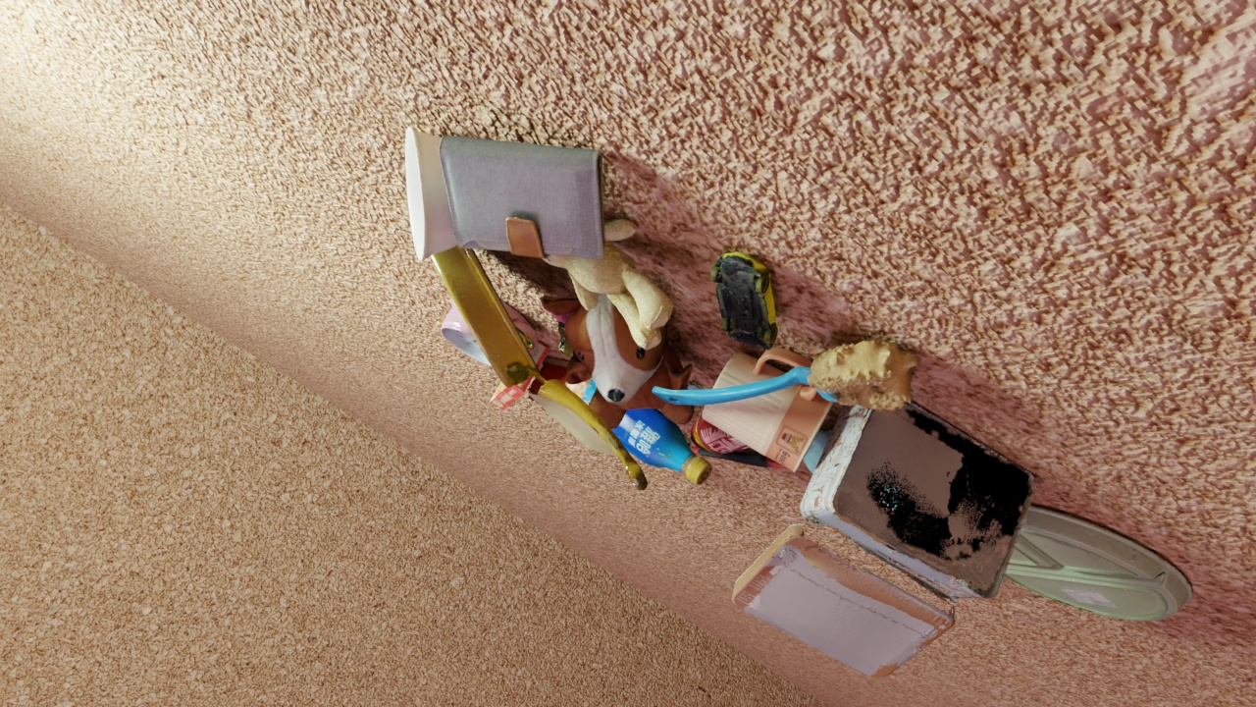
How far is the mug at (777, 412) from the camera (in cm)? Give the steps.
Endpoints: (721, 371), (821, 427)
Physical span ~ 11.1 cm
Apparent span = sqrt((821 - 721)**2 + (427 - 371)**2) = 115 px
Focal length ~ 900 px
Depth = focal length * physical span / apparent span = 900 * 11.1 / 115 = 86.9 cm
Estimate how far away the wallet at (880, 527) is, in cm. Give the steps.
Endpoints: (832, 525), (923, 539)
Physical span ~ 11.8 cm
Apparent span = sqrt((923 - 832)**2 + (539 - 525)**2) = 92 px
Depth = focal length * physical span / apparent span = 900 * 11.8 / 92 = 115.4 cm
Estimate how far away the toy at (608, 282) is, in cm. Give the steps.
Endpoints: (604, 223), (664, 326)
Physical span ~ 10.4 cm
Apparent span = sqrt((664 - 604)**2 + (326 - 223)**2) = 119 px
Depth = focal length * physical span / apparent span = 900 * 10.4 / 119 = 78.7 cm
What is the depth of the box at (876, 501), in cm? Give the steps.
Endpoints: (966, 434), (824, 654)
Physical span ~ 24.4 cm
Apparent span = sqrt((966 - 824)**2 + (654 - 434)**2) = 262 px
Depth = focal length * physical span / apparent span = 900 * 24.4 / 262 = 83.8 cm
